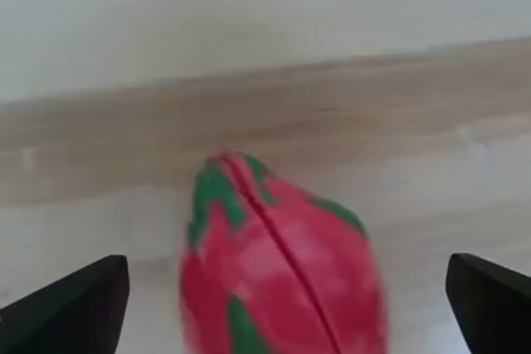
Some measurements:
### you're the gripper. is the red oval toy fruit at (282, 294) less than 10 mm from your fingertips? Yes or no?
no

